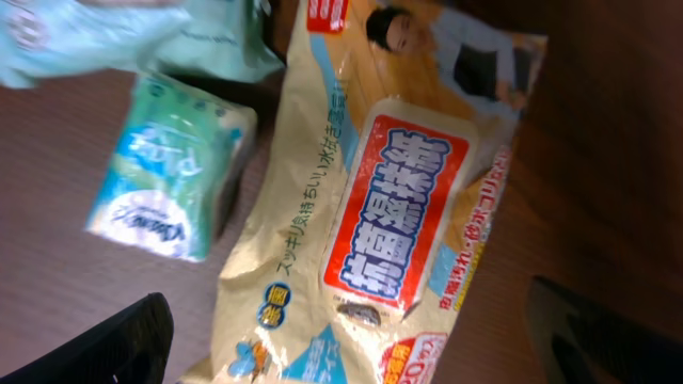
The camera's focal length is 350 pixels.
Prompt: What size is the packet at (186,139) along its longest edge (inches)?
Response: 2.8

